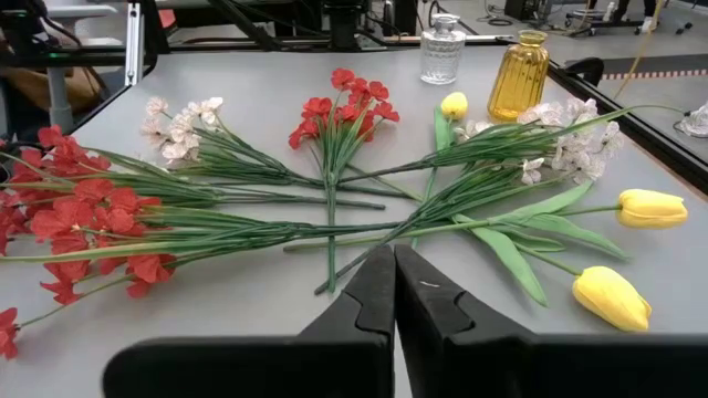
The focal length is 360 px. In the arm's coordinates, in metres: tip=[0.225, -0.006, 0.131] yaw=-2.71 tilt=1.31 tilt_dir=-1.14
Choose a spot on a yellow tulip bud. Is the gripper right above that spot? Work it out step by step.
Yellow tulip bud: at (603, 291)
Going straight down, the gripper lands: below the image
Offset right in the image ≈ 0.157 m
Offset up in the image ≈ 0.083 m
Image right, in the arm's axes = (cos(yaw), sin(yaw)) = (cos(-2.71), sin(-2.71)) = (-0.908, -0.418)
Image up, in the arm's axes = (-sin(yaw), cos(yaw)) = (0.418, -0.908)
Move = offset right · image right + offset up · image up = 0.157 · (-0.908, -0.418) + 0.083 · (0.418, -0.908) = (-0.108, -0.141) m
Goal = tip + move = (0.225, -0.006) + (-0.108, -0.141) = (0.117, -0.147) m
Distance to move = √((-0.108)² + (-0.141)²) = 0.178 m
Lined up (within 0.02 m)? 0.178 ≥ 0.02, so no
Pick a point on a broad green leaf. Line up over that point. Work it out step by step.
Broad green leaf: at (554, 203)
Going straight down, the gripper lands: below the image
Offset right in the image ≈ 0.173 m
Offset up in the image ≈ 0.191 m
Image right, in the arm's axes = (cos(yaw), sin(yaw)) = (cos(-2.71), sin(-2.71)) = (-0.908, -0.418)
Image up, in the arm's axes = (-sin(yaw), cos(yaw)) = (0.418, -0.908)
Move = offset right · image right + offset up · image up = 0.173 · (-0.908, -0.418) + 0.191 · (0.418, -0.908) = (-0.077, -0.246) m
Goal = tip + move = (0.225, -0.006) + (-0.077, -0.246) = (0.148, -0.252) m
Distance to move = √((-0.077)² + (-0.246)²) = 0.258 m
Lined up before moving (within 0.02 m)? 0.258 ≥ 0.02, so no
